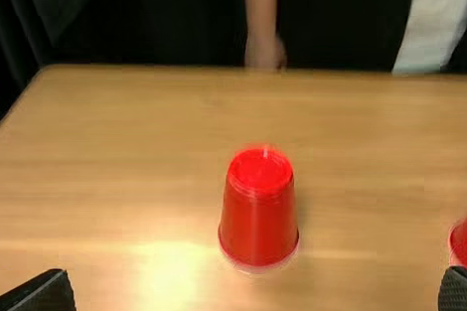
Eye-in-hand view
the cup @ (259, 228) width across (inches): 2.8
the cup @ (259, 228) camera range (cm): 37.6
